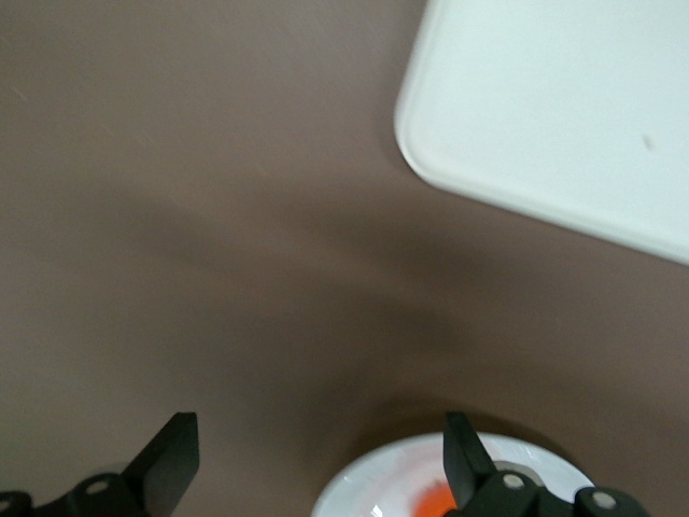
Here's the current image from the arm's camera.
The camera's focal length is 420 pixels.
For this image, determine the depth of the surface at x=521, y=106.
Roughly 22.9 cm

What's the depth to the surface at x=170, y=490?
Roughly 12.7 cm

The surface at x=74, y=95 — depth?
Roughly 25.2 cm

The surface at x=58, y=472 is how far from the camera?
Roughly 35.7 cm

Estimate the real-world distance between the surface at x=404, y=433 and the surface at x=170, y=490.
Roughly 21.9 cm

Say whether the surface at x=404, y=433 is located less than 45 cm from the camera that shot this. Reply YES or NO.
YES

